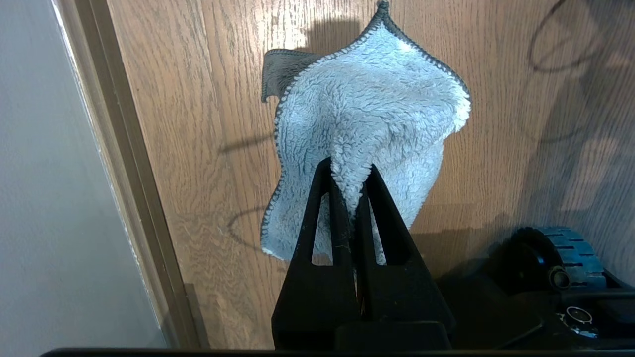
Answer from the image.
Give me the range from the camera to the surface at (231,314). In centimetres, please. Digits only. 61.2
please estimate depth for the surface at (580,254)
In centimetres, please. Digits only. 42.3
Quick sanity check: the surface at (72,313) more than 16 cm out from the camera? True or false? True
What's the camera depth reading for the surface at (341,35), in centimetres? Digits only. 41.3
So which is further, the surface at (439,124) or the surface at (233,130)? surface at (233,130)
